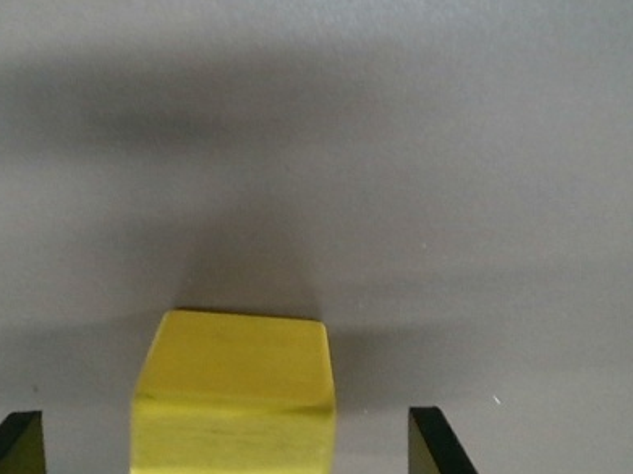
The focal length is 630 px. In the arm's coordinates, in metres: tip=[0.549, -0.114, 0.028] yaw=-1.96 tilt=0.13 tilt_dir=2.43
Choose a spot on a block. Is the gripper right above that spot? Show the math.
Block: pixel (233, 458)
Where the gripper would land: (226, 421)
Offset right in the picture ≈ 0.002 m
Offset up in the picture ≈ -0.003 m
Picture right, in the arm's axes = (cos(yaw), sin(yaw)) = (cos(-1.96), sin(-1.96)) = (-0.379, -0.925)
Picture up, in the arm's axes = (-sin(yaw), cos(yaw)) = (0.925, -0.379)
Move = offset right × picture right + offset up × picture up = 0.002 × (-0.379, -0.925) + (-0.003) × (0.925, -0.379) = (-0.004, -0.001) m
Target = tip + move = (0.549, -0.114) + (-0.004, -0.001) = (0.545, -0.115) m
Length of the move = √((-0.004)² + (-0.001)²) = 0.004 m
Lined up (within 0.02 m)? 0.004 < 0.02, so yes
